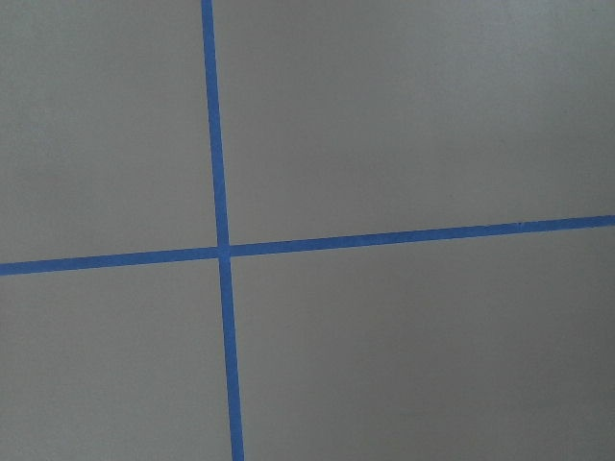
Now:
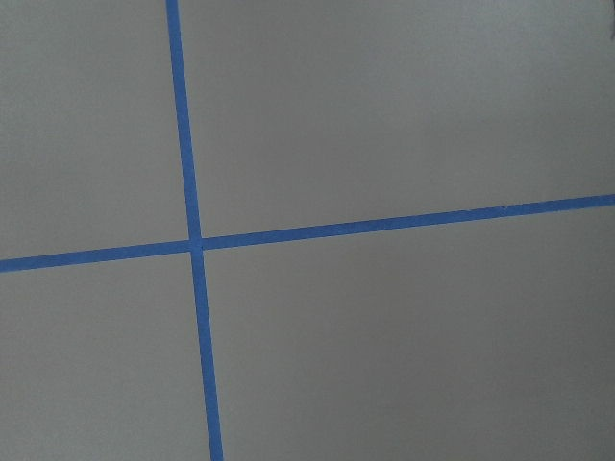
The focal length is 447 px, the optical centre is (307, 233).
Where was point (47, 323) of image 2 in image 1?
[80, 322]
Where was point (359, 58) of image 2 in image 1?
[384, 77]
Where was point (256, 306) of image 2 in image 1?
[279, 312]
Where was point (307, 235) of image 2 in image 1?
[331, 245]
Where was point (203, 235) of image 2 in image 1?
[230, 243]
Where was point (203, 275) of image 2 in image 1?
[230, 280]
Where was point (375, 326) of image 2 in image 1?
[393, 334]
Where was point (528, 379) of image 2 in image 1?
[540, 391]
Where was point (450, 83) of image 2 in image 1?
[470, 103]
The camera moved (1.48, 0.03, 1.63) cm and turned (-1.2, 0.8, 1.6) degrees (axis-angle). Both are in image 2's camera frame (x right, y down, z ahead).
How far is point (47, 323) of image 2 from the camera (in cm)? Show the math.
Match in image 1: (80, 322)
Lens distortion: small
Corrected for the turn = (80, 322) rotated by (1.2, -0.8, -1.6) degrees = (76, 319)
Parallax in x = 76 - 47 = 29 px
Pixels from centre = 76 - 307 = -231 px
Depth = (focal length * move right - pixels from centre * move ahead) / parallax = (447 * 1.48 - (-231) * 1.63) / 29 = (661.56 - (-376.53)) / 29 = 1038.09 / 29 = 35.8 cm
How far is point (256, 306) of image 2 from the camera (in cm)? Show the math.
Match in image 1: (279, 312)
Lens distortion: small
Corrected for the turn = (279, 312) rotated by (1.2, -0.8, -1.6) degrees = (275, 303)
Parallax in x = 275 - 256 = 19 px
Pixels from centre = 275 - 307 = -32 px
Depth = (focal length * move right - pixels from centre * move ahead) / parallax = (447 * 1.48 - (-32) * 1.63) / 19 = (661.56 - (-52.16)) / 19 = 713.72 / 19 = 37.6 cm
